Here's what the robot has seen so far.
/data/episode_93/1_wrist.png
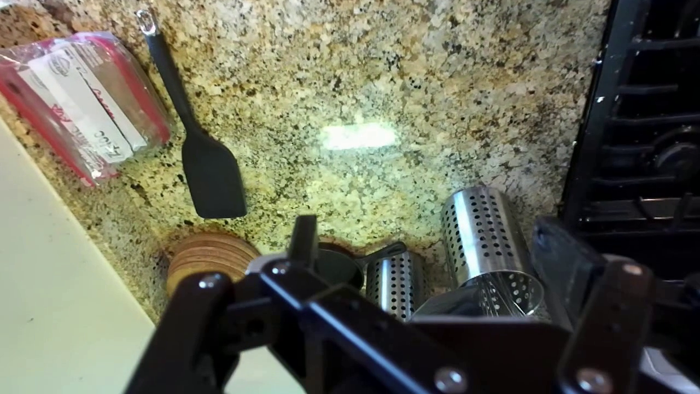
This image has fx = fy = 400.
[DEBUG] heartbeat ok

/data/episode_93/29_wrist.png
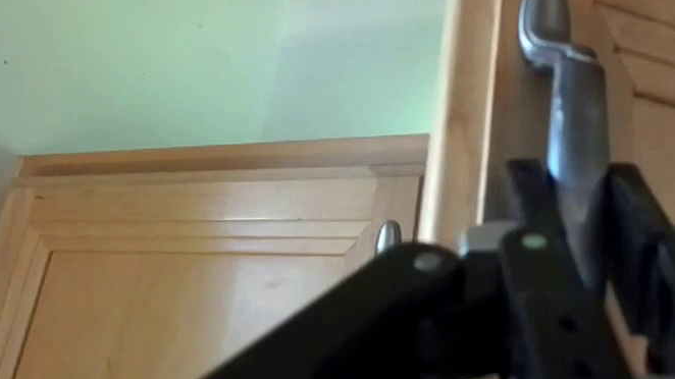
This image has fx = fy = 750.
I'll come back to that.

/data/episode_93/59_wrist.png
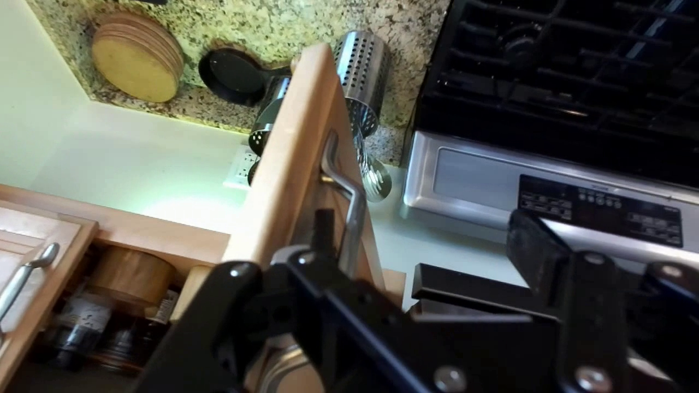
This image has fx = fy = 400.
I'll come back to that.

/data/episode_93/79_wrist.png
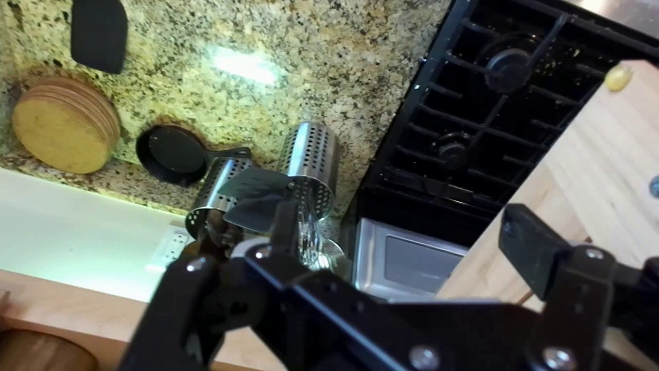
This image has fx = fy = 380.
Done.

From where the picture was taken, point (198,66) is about 724 millimeters away.
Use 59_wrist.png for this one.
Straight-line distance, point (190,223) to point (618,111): 899 millimeters.
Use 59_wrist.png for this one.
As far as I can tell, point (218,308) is 97 millimeters from the camera.
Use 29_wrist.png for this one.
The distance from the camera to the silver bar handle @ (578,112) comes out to 165 millimeters.
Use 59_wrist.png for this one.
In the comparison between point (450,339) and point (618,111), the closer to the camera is point (450,339).
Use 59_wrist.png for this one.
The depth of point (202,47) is 889 millimeters.
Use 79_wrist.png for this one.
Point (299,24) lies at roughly 660 millimeters from the camera.
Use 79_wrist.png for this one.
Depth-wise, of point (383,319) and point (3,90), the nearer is point (383,319).
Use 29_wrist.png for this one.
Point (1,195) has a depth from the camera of 628 millimeters.
